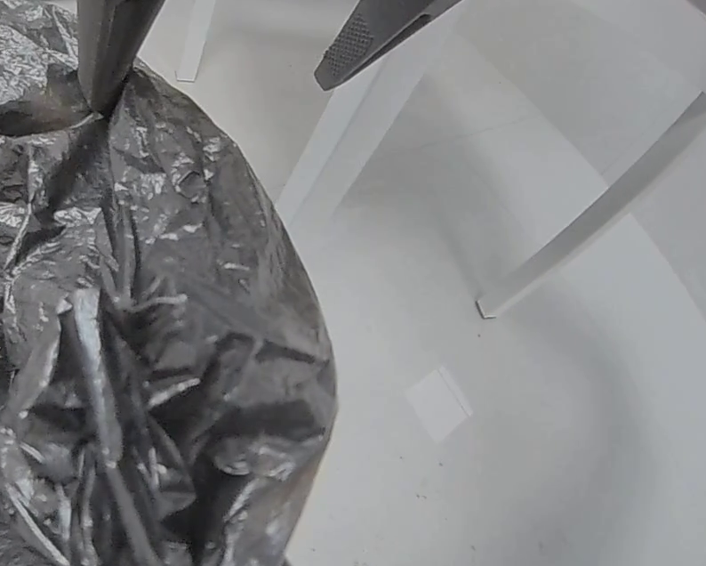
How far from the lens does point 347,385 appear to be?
0.461m

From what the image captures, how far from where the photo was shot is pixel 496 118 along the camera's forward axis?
95.8 centimetres

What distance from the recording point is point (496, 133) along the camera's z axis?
91.5 centimetres

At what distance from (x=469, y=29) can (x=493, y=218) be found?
0.684 meters

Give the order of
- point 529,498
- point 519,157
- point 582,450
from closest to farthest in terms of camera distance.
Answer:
point 529,498, point 582,450, point 519,157

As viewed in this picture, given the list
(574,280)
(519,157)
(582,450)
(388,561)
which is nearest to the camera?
(388,561)

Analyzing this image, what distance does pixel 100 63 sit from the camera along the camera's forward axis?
0.288 feet

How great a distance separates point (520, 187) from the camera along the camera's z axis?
0.843 meters

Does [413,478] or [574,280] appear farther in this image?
[574,280]

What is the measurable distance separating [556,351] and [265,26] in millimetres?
694

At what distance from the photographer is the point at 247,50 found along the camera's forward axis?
2.197 feet

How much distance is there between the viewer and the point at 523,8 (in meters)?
1.037

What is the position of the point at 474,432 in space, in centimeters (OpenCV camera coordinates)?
(13.6, 15.9, 51.0)

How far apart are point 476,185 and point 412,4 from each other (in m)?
0.643

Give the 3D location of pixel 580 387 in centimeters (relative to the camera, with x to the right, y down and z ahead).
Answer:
(32.1, 14.4, 64.8)

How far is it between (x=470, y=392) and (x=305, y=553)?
259 millimetres

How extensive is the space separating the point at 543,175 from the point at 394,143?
14.98 inches

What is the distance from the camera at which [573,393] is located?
63.5cm

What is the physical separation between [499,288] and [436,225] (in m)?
0.124

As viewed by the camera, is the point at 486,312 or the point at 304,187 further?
the point at 486,312

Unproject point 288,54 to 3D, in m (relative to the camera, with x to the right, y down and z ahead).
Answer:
(-0.090, -0.378, 0.715)

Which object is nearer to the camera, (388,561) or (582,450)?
(388,561)

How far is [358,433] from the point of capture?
1.425 ft
